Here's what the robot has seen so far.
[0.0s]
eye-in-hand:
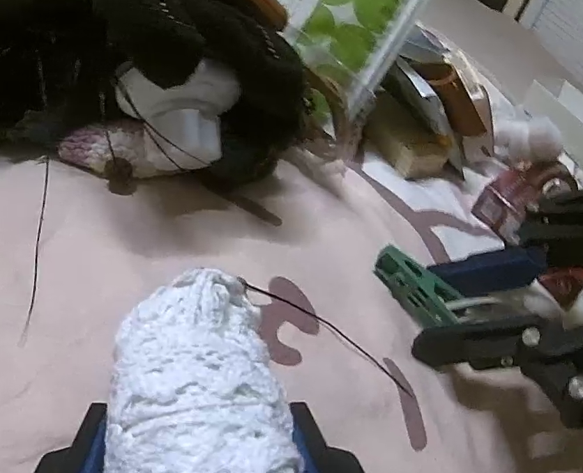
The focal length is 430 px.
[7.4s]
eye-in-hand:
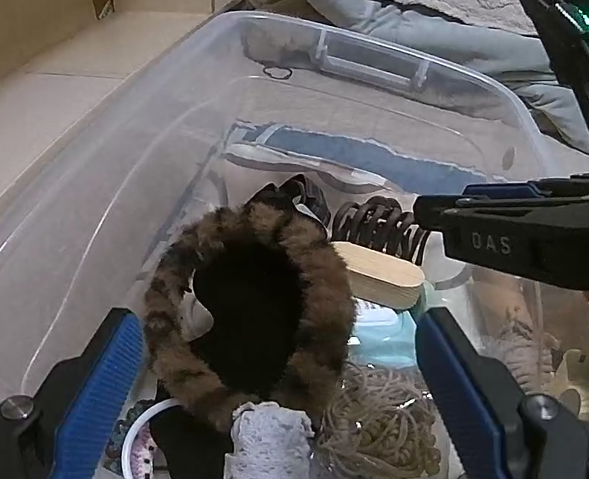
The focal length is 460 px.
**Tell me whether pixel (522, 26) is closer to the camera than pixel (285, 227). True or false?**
False

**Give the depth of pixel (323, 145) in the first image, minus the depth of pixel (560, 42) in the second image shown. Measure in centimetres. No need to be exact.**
9 cm

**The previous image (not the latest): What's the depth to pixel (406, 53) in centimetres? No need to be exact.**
About 29 cm

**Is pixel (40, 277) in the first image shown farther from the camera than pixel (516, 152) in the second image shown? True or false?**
False

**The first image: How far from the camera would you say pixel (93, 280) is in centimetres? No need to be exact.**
About 13 cm

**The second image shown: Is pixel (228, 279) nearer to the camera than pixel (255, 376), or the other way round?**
Pixel (255, 376)

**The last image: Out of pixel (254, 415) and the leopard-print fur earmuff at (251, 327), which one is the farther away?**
The leopard-print fur earmuff at (251, 327)

